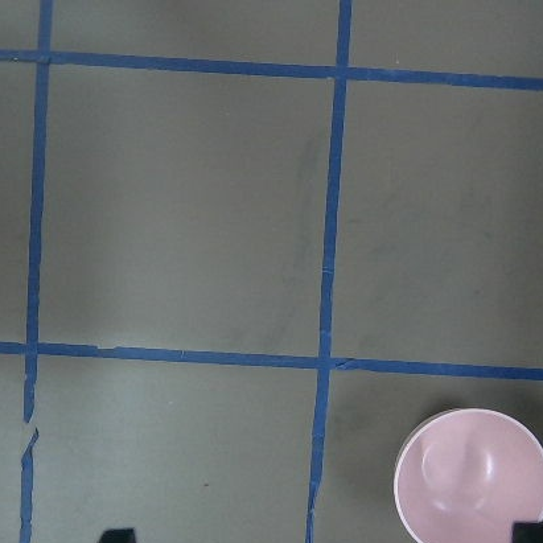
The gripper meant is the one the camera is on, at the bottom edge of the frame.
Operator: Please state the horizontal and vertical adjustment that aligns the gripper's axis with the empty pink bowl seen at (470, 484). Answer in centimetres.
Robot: right: 15.0cm, down: 11.8cm
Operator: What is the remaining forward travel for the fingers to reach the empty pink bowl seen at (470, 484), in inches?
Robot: about 13.7in
